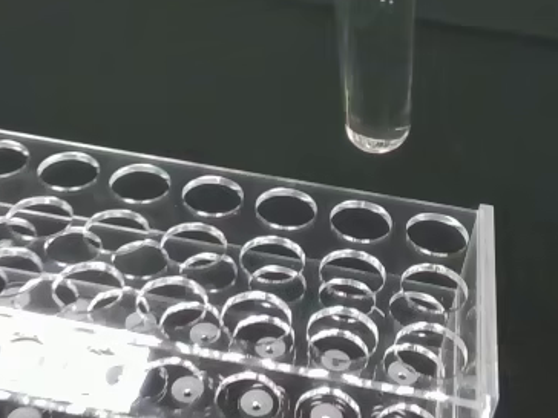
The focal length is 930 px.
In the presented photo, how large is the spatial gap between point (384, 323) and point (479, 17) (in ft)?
1.082

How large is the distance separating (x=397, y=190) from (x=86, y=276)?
176 millimetres

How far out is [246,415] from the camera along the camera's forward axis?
0.302 metres

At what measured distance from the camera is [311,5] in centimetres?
55.7

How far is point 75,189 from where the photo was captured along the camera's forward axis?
0.299 m

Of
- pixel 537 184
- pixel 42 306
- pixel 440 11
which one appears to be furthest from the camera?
pixel 440 11

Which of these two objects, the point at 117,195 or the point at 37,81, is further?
the point at 37,81

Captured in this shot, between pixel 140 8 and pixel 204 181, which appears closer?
pixel 204 181

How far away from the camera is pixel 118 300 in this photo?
0.290 metres

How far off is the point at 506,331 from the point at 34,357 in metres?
0.176

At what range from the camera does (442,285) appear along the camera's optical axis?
11.16 inches

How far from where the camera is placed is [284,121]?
0.457 meters

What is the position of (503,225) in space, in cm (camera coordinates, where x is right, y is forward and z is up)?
(9.8, 41.1, -0.7)

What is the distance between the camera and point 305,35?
0.526m

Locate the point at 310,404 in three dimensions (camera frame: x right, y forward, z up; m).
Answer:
(0.010, 0.305, -0.063)

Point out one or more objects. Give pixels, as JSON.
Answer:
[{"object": "clear glass test tube", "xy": [373, 11]}, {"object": "clear plastic rack", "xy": [143, 302]}]

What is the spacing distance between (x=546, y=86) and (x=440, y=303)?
0.861ft

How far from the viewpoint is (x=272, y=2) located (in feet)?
1.817
